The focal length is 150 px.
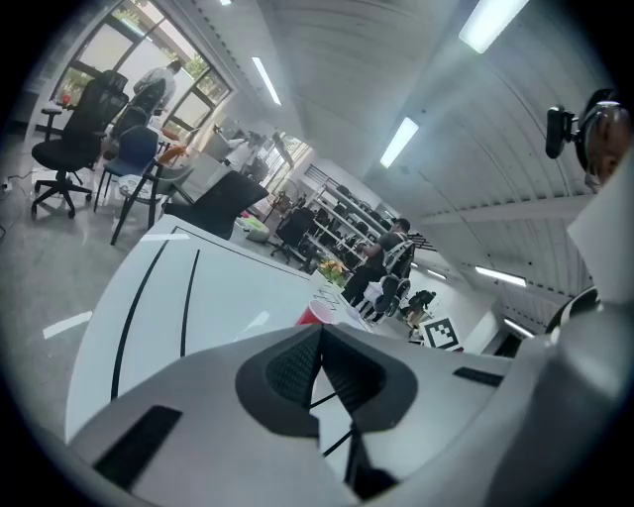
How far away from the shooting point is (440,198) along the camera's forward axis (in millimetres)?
2306

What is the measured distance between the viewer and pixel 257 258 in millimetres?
496

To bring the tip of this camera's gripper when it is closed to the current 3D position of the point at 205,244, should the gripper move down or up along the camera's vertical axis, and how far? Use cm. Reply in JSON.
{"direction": "up", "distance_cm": 7.9}

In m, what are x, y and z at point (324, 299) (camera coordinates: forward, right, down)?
(0.590, 0.022, 0.187)

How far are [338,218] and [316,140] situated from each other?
7.580ft

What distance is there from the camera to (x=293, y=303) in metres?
0.427

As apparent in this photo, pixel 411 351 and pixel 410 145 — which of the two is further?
pixel 410 145

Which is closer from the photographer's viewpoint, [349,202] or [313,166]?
[349,202]

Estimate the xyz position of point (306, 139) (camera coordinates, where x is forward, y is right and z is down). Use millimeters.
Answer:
(3474, -335, -3097)

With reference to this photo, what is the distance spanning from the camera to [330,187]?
3289 millimetres

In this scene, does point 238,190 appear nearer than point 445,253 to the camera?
Yes

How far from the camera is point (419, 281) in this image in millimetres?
4858

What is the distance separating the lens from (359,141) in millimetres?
2524

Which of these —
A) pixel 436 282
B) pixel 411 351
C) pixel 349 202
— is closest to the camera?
pixel 411 351

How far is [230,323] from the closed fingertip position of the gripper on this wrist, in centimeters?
21.4

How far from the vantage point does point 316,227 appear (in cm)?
348.6

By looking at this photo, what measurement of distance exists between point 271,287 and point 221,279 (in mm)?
151

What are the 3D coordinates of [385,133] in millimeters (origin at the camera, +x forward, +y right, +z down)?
(1906, 1072, -1933)

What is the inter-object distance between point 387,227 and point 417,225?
43.00 inches

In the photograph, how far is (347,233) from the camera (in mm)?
3555

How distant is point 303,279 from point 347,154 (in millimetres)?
3746

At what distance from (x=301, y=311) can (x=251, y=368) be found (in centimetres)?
37.4

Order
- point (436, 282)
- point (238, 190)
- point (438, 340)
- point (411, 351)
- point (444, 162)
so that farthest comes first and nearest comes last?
1. point (436, 282)
2. point (444, 162)
3. point (238, 190)
4. point (438, 340)
5. point (411, 351)

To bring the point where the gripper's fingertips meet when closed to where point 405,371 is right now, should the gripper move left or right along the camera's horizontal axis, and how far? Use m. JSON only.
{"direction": "right", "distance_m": 0.037}

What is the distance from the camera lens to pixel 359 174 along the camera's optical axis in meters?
3.756

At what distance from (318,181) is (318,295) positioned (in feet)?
15.849

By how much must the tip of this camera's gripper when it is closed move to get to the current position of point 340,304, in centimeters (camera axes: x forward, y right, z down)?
(54.4, 8.8, 17.9)
